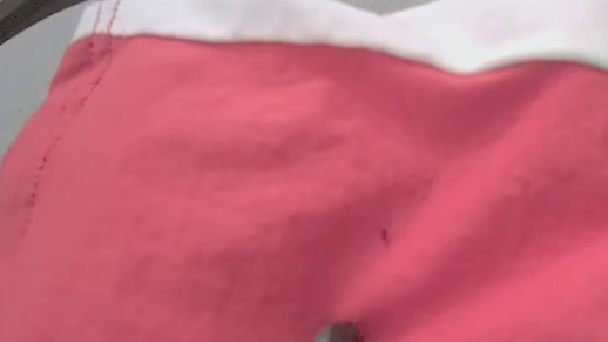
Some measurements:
Q1. is pixel (177, 223) closer than 50mm to the camera
a) No
b) Yes
A1. a)

Q2. How far is pixel (288, 299) from pixel (164, 26)?
a) 259mm
b) 137mm
c) 73mm
A2. c)

Q3. Distance of pixel (492, 297) from the lens?
a) 83mm
b) 173mm
c) 362mm
A3. a)

